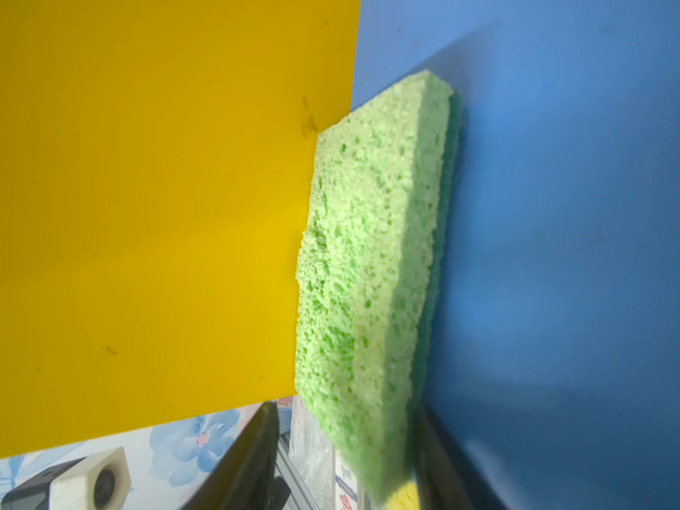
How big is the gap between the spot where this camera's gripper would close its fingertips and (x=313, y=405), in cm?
3.2

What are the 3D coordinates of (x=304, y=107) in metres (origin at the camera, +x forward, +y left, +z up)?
(0.132, 0.016, 0.064)

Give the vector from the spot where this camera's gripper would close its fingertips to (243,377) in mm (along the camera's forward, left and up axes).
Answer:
(35, 44, -1)

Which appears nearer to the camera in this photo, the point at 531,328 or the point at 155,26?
the point at 531,328

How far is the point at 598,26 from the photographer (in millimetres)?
60

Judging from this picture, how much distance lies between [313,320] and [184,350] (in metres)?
0.052

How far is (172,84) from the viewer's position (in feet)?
0.344

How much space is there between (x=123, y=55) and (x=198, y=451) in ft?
1.859

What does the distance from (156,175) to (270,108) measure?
52 mm

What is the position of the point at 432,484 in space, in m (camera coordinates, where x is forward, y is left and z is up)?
(0.079, -0.026, -0.060)

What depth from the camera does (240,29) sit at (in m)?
0.115

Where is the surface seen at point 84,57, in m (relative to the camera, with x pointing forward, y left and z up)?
(0.092, 0.081, 0.059)

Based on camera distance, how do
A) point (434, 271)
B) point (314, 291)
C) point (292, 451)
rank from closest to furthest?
1. point (434, 271)
2. point (314, 291)
3. point (292, 451)

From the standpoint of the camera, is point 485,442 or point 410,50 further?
point 410,50

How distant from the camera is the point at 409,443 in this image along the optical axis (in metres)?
0.089

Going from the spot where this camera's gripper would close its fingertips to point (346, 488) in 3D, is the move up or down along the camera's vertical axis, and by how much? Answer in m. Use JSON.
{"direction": "down", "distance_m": 0.204}

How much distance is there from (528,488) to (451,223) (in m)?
0.067

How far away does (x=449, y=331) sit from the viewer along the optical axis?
9.0cm

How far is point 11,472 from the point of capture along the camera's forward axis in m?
0.359

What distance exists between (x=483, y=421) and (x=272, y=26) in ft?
0.512

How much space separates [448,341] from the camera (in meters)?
0.090

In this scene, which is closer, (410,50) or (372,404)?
(372,404)

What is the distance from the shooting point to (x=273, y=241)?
13.0 centimetres

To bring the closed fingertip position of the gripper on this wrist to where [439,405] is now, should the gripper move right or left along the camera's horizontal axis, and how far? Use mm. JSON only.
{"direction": "right", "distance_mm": 32}

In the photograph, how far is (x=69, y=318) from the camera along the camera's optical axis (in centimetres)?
9.6

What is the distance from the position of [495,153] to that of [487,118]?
0.010m

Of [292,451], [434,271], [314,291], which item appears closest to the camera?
[434,271]
